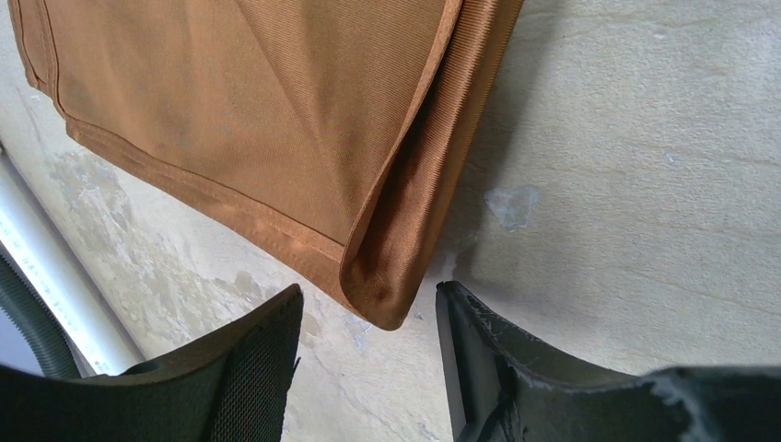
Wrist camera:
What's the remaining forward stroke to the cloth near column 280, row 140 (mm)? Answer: Approximately 48 mm.
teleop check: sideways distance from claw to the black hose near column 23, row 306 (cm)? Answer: 33.9 cm to the left.
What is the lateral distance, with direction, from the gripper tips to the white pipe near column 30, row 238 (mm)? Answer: 252 mm to the left.
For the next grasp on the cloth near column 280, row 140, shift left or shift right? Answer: Left.
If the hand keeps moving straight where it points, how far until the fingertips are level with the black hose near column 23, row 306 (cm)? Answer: Approximately 10.9 cm.
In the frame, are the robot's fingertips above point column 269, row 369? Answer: Yes.
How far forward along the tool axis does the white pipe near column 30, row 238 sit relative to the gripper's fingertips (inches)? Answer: Approximately 3.9 in.
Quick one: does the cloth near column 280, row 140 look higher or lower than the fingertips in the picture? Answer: Higher.
